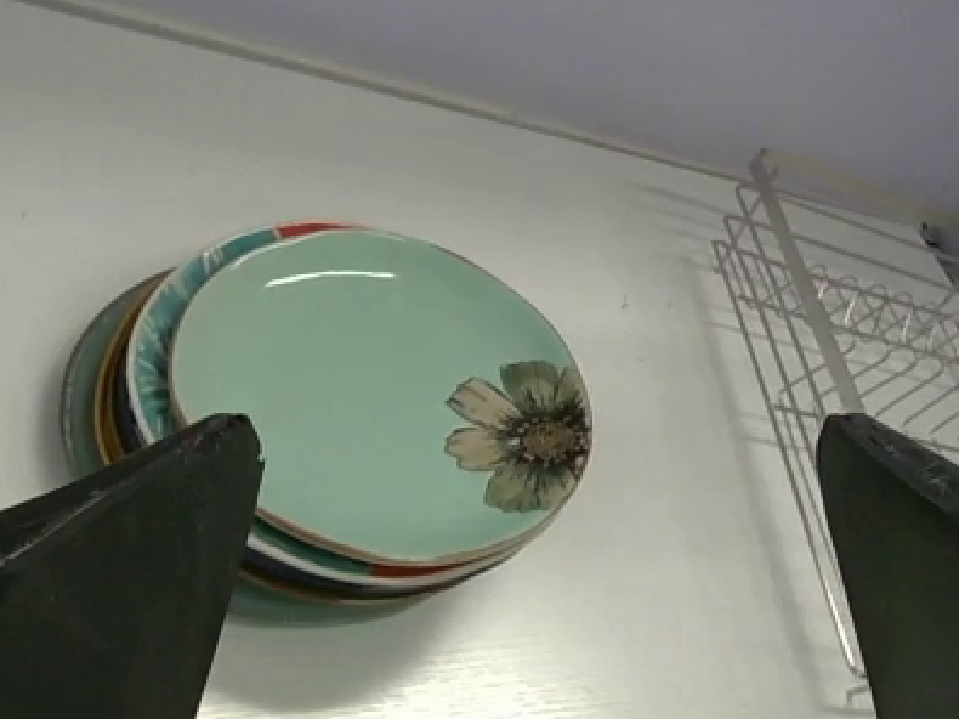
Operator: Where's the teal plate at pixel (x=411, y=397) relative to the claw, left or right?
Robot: In the photo, the teal plate at pixel (x=411, y=397) is found to the left of the gripper.
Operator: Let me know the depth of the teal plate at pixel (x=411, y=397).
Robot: The estimated depth of the teal plate at pixel (x=411, y=397) from the camera is 48.4 centimetres.
